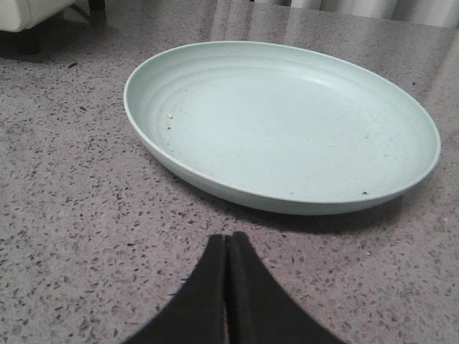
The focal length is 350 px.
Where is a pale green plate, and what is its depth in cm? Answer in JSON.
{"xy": [280, 122], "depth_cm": 25.9}
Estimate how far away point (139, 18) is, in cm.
42.1
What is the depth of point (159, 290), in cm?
14.7
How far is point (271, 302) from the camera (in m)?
0.074
